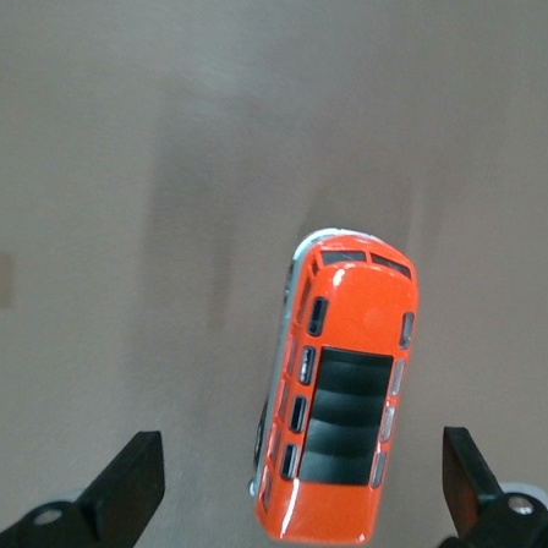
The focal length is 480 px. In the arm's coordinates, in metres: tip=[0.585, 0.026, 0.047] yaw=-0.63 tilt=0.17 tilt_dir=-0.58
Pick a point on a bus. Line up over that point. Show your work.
Bus: at (339, 395)
Going straight down, the gripper lands at: (304, 433)
Offset right in the picture ≈ 0.013 m
Offset up in the picture ≈ 0.013 m
Picture right, in the arm's axes = (cos(yaw), sin(yaw)) = (cos(-0.63), sin(-0.63)) = (0.808, -0.589)
Picture up, in the arm's axes = (-sin(yaw), cos(yaw)) = (0.589, 0.808)
Move = offset right × picture right + offset up × picture up = 0.013 × (0.808, -0.589) + 0.013 × (0.589, 0.808) = (0.018, 0.003) m
Goal = tip + move = (0.585, 0.026) + (0.018, 0.003) = (0.603, 0.029) m
Length of the move = √(0.018² + 0.003²) = 0.018 m
Lined up to begin with (within 0.02 m)? 0.018 < 0.02, so yes
